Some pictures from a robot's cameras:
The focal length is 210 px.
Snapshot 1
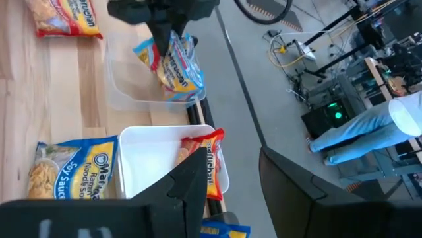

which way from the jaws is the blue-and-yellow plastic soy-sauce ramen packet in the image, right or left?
left
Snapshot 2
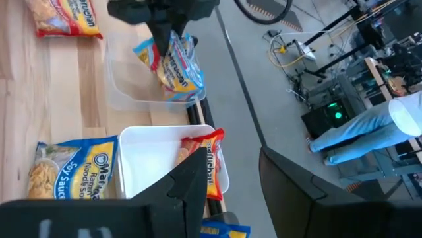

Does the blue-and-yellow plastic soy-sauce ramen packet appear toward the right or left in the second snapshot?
left
